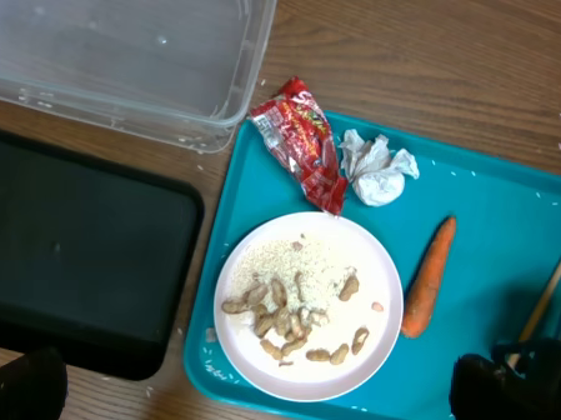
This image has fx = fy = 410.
Prompt: Would a sideways shift to the camera's left take the gripper away from or toward the carrot?
Response: Away from.

Prompt: In a pixel editor, which arrow, right or left, would you hold to drag a marker placed on the red wrapper over to the carrot?
Response: Right.

Prompt: Is a leftward sweep from the image centre the one that risks meeting the teal tray at (521, 208)?
Response: No.

